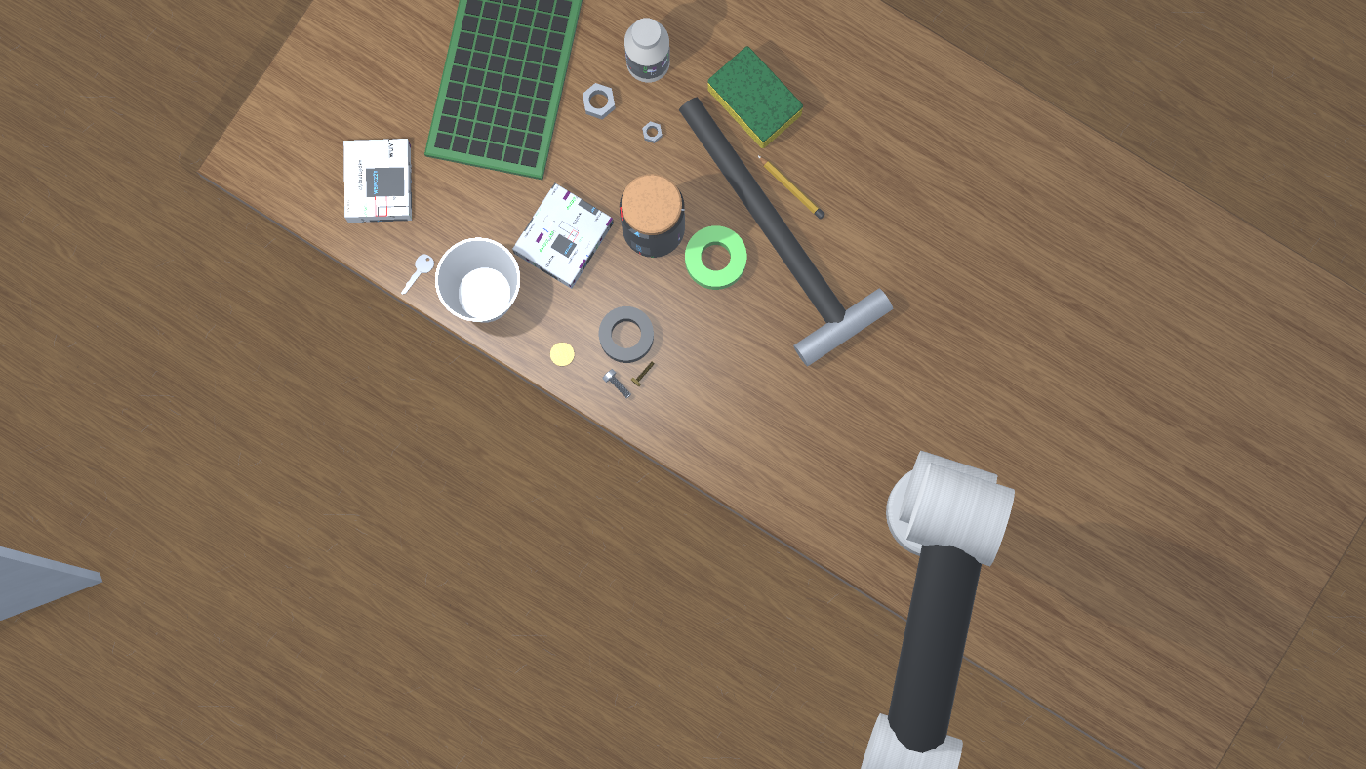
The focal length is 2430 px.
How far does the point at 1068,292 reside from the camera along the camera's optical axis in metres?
2.597

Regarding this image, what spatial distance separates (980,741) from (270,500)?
1.060 m

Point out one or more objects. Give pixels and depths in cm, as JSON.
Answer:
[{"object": "key", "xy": [421, 268], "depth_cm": 260.1}, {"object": "coin", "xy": [562, 354], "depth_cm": 258.8}]

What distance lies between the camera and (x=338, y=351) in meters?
3.485

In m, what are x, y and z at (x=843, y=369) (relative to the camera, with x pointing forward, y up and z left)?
(2.586, 0.016, -0.171)

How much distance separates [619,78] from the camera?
2.633 metres

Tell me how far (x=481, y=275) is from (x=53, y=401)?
112.4 cm

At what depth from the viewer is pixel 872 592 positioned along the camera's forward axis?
100.50 inches

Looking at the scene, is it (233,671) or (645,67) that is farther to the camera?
(233,671)

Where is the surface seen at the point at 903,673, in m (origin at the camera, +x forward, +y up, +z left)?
(2.190, -0.261, -0.200)

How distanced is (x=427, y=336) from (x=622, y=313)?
959 millimetres

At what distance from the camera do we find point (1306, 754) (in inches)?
133.72

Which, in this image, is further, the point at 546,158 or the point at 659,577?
the point at 659,577

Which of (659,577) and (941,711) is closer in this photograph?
(941,711)

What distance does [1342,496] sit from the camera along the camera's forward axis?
256.4 cm

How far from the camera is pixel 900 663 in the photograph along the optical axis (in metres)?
2.199

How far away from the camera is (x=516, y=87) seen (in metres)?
2.614

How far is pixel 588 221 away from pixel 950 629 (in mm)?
665
